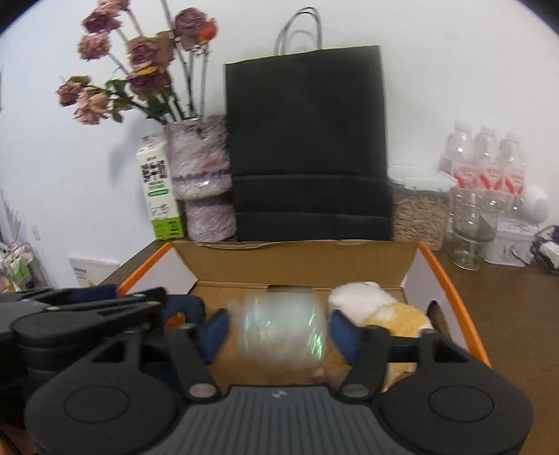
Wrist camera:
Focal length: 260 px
[request] the milk carton at pixel (159, 193) vs the black paper bag at pixel (307, 151), which is further away
[reply] The milk carton.
[request] Who's closer to the camera, the spot at (115, 262) or the spot at (205, 285)?
[reply] The spot at (205, 285).
[request] Am I right that the seed container at pixel (419, 214) is closer to the camera than the spot at (60, 195), or not? (Y/N)
[reply] Y.
[request] Is the camera more than 200mm away from the spot at (474, 300)? (Y/N)
[reply] Y.
[request] Order the spot at (200, 38) and the spot at (279, 88) by distance to the camera: which is closest?
[reply] The spot at (200, 38).
[request] Estimate how far from the lens the spot at (377, 316) is. Roughly is fine.
[reply] 203mm.
[request] Let me check the distance from the milk carton at pixel (159, 193) to the spot at (115, 262). Roughly is fine.
[reply] 499mm.
